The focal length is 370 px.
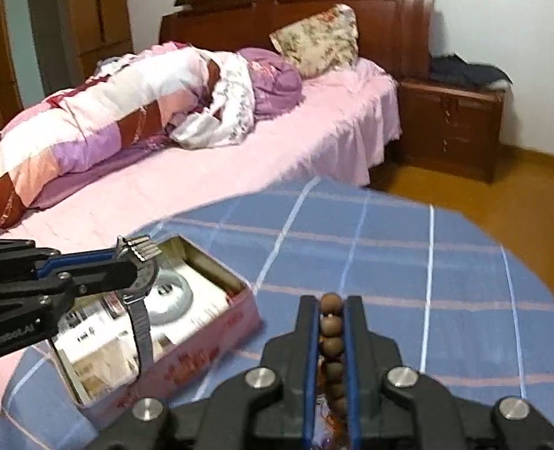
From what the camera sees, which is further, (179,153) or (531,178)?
(531,178)

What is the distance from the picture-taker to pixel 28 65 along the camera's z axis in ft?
9.151

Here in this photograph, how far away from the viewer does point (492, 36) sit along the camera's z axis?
1528 millimetres

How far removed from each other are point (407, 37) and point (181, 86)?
1.178m

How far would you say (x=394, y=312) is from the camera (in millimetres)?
342

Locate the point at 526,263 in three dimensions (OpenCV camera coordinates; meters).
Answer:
(0.935, 0.156, 1.142)

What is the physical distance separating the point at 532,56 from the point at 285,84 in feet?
4.502

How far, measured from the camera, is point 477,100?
1434mm

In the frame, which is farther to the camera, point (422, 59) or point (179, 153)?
point (422, 59)

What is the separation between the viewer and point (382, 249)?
417 mm

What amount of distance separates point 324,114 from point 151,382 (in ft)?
4.017

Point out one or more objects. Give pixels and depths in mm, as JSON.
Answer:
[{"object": "wristwatch", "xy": [139, 284], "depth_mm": 216}, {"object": "tin box", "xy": [241, 314], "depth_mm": 331}]

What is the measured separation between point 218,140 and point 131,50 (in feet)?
8.741

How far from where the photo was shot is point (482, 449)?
0.194 ft

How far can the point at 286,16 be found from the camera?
6.272ft

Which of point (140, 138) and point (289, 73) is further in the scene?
point (289, 73)

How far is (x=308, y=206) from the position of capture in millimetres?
507

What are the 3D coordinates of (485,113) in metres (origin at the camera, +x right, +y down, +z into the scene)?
(0.956, -0.520, 1.444)
